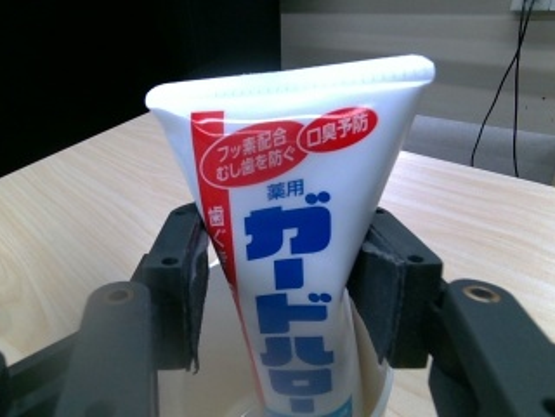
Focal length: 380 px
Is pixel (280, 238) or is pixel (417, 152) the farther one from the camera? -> pixel (417, 152)
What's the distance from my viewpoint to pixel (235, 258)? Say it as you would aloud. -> eight centimetres
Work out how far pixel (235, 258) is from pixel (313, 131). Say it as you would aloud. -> three centimetres
